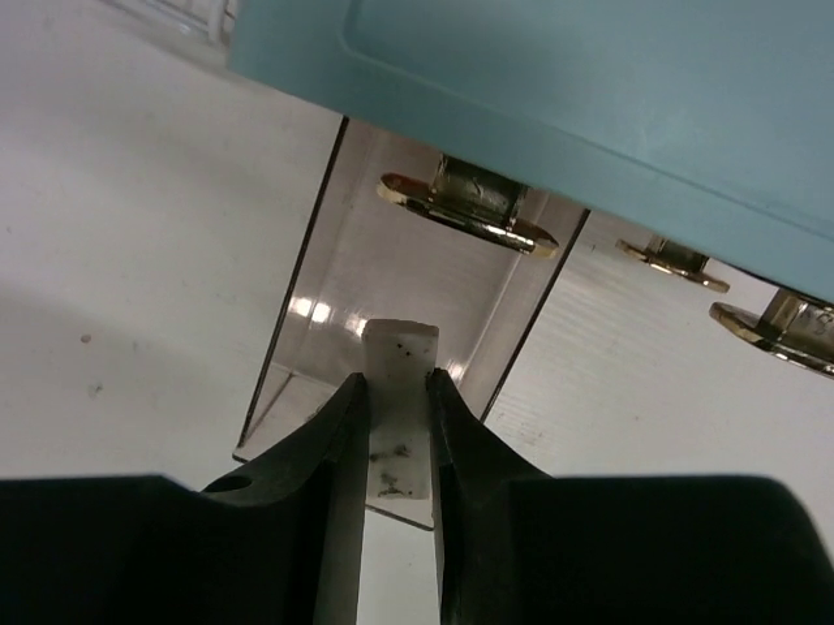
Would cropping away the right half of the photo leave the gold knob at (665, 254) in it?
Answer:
no
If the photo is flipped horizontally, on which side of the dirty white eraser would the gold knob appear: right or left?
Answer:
left
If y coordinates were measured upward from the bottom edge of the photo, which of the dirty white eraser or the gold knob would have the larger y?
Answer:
the gold knob
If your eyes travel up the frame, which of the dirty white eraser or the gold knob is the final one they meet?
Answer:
the gold knob
